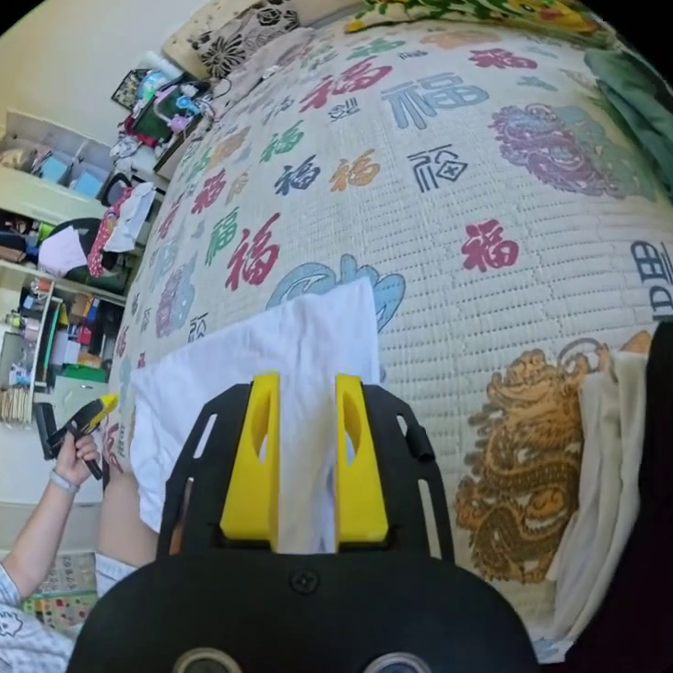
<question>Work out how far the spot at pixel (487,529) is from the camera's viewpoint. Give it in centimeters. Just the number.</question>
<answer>13.3</answer>
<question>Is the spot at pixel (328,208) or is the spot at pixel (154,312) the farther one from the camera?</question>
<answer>spot at pixel (154,312)</answer>
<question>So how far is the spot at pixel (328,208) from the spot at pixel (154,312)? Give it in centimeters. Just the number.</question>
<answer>51.8</answer>
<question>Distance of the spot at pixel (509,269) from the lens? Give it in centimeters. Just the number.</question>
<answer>17.8</answer>
